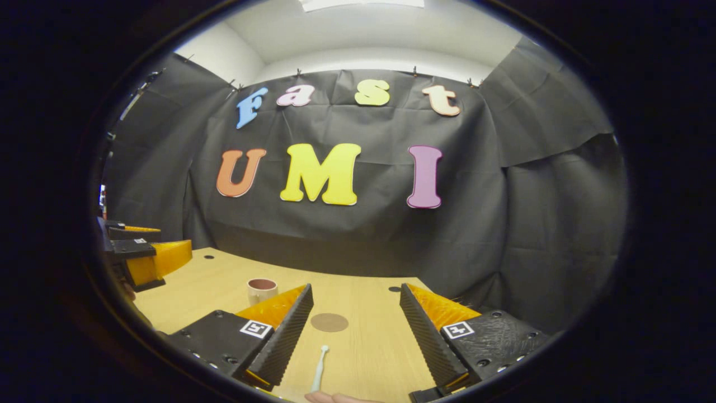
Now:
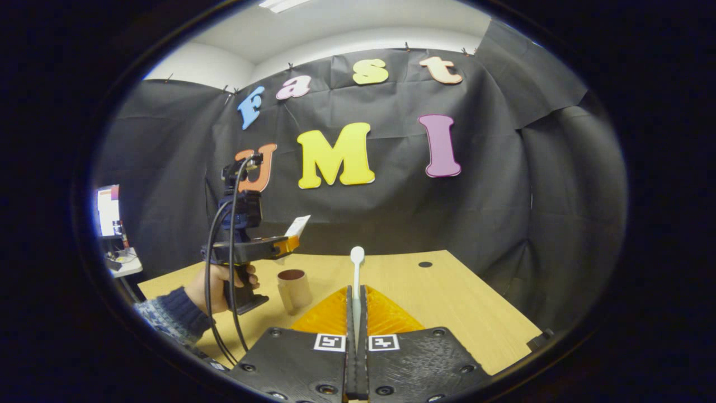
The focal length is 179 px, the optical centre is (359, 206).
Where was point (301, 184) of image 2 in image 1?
[282, 196]
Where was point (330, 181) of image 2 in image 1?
[312, 197]
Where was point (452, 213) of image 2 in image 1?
[427, 243]
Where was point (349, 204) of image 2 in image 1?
[327, 222]
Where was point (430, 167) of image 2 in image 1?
[412, 198]
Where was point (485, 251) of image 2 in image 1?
[455, 280]
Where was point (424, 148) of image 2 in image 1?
[409, 178]
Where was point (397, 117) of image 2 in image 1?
[388, 143]
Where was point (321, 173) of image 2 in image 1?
[304, 187]
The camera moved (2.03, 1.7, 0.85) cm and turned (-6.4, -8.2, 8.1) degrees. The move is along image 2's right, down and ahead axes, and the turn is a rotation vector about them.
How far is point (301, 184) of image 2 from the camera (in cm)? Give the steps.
Same point in image 1: (282, 196)
Lens distortion: small
Without the rotation = (282, 196) rotated by (6.4, 8.2, -8.1) degrees = (308, 186)
Parallax in x = 308 - 301 = 7 px, too small to triangulate
Depth by eye ~ 81.4 cm
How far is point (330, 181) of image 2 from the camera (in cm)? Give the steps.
Same point in image 1: (312, 197)
Lens distortion: small
Without the rotation = (312, 197) rotated by (6.4, 8.2, -8.1) degrees = (336, 182)
Parallax in x = 336 - 330 = 6 px, too small to triangulate
Depth by eye ~ 78.8 cm
